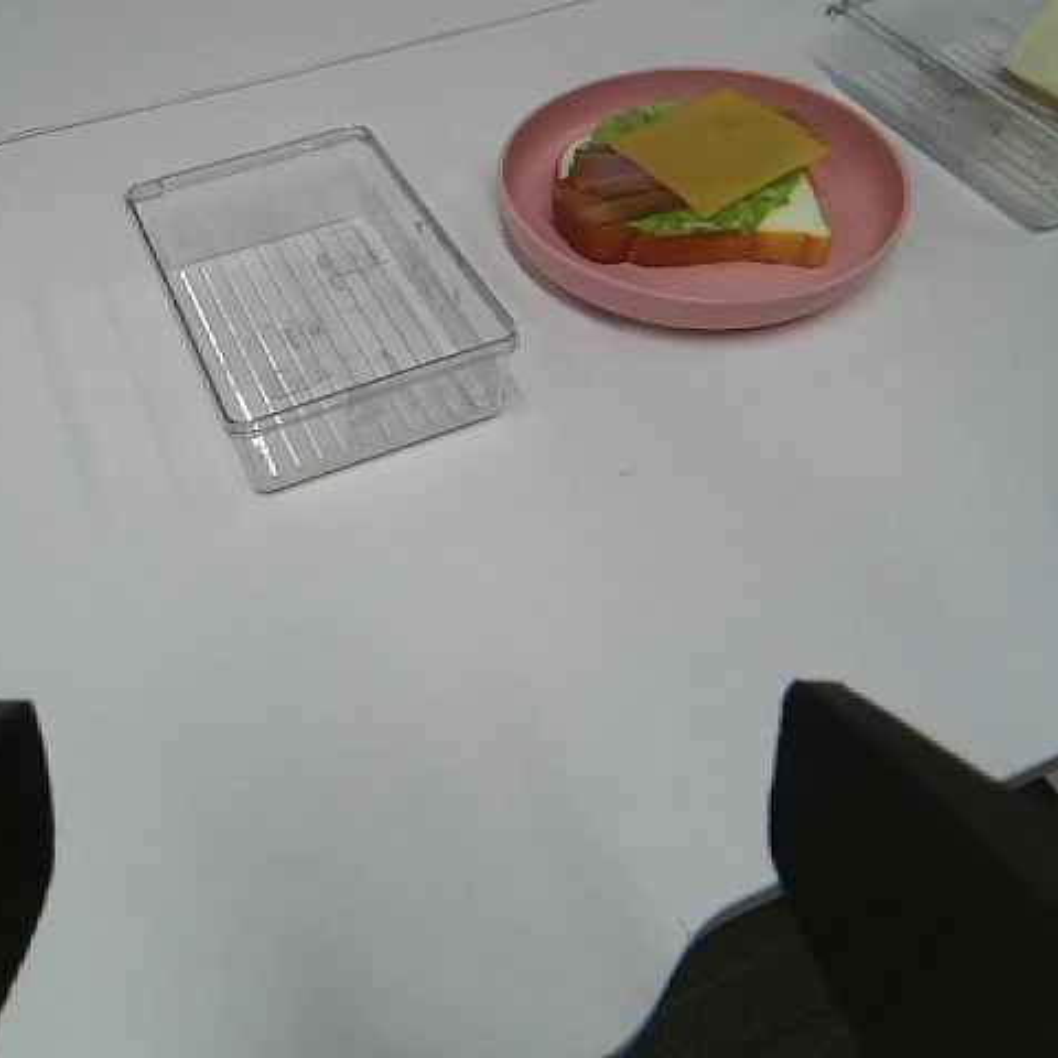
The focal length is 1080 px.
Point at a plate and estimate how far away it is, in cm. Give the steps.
Pixel: (860, 177)
Edge pixels: (501, 199), (909, 199)
Apparent span = 909 - 501 = 408 px
True span ≈ 20.4 cm
Distance = focal length × true span / apparent span = 1080 × 20.4 / 408 = 54.0 cm
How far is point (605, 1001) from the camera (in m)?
0.33
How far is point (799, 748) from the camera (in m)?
0.11
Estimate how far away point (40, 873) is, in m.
0.12
